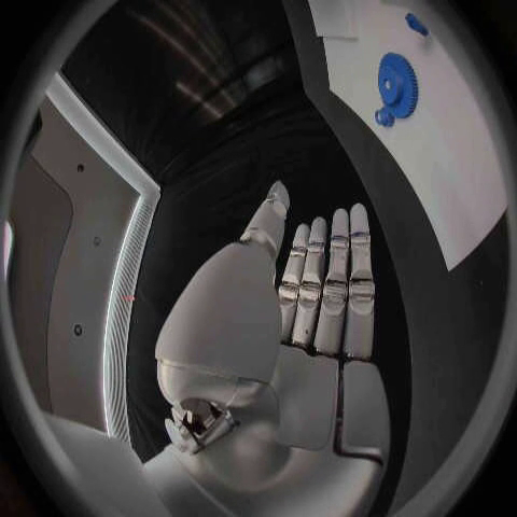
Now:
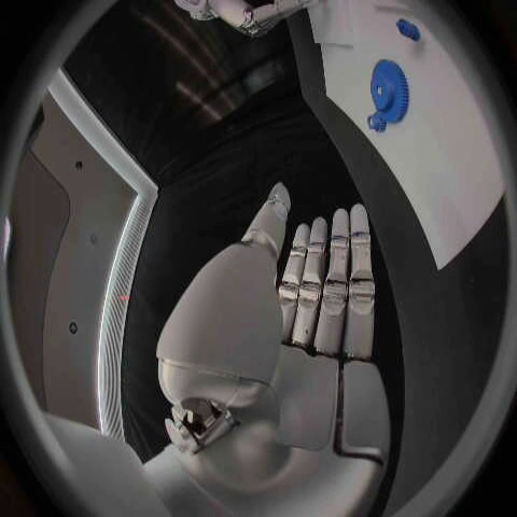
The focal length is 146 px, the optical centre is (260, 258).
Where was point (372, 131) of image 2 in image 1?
[379, 127]
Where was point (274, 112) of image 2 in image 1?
[275, 109]
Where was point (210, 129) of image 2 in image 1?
[211, 128]
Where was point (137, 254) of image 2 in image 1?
[140, 255]
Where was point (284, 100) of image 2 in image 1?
[286, 97]
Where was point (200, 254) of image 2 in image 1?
[203, 254]
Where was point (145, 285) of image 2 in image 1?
[149, 286]
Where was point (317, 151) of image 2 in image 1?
[320, 147]
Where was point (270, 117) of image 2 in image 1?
[272, 114]
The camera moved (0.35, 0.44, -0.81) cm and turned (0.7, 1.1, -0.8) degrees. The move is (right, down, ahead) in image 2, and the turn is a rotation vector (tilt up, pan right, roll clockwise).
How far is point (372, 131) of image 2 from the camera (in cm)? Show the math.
Match in image 1: (379, 127)
Lens distortion: too large to triangulate
Depth by eye ≈ 14.7 cm
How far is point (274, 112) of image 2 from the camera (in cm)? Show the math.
Match in image 1: (275, 109)
Lens distortion: small
Without the rotation = (275, 109) rotated by (-0.7, -1.1, 0.8) degrees = (274, 113)
Disparity in y = 113 - 112 = 1 px, too small to triangulate
Depth by eye ≈ 97.2 cm
